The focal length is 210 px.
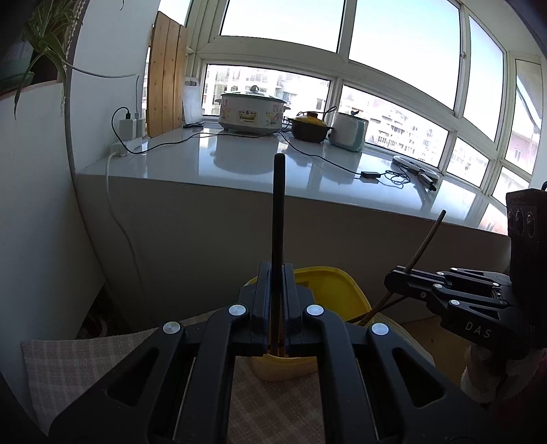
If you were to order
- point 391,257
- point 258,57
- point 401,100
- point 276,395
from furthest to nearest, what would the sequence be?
point 401,100 > point 258,57 > point 391,257 > point 276,395

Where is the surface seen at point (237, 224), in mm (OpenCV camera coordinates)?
(-61, 14, 351)

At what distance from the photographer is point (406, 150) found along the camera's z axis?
1063mm

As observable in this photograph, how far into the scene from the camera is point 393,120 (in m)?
0.97

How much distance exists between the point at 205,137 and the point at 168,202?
38.5 cm

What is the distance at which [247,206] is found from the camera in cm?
33.6

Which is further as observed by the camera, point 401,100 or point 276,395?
point 401,100

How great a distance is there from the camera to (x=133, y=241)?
0.37 metres

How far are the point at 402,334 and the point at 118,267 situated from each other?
65.1 cm

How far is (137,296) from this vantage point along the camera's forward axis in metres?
0.46

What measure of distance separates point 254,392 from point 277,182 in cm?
29.1

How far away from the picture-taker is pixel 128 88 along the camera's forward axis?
386mm

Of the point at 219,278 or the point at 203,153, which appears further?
the point at 203,153

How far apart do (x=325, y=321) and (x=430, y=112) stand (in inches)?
55.67

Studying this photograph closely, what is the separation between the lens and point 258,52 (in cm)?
76.2

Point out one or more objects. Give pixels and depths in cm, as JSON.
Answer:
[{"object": "yellow container", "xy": [337, 283], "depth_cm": 26.4}, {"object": "black chopstick", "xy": [278, 212], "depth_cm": 9.4}]

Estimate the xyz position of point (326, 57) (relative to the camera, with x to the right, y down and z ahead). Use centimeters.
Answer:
(25.4, -76.2, 78.1)

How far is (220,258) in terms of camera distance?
0.39m
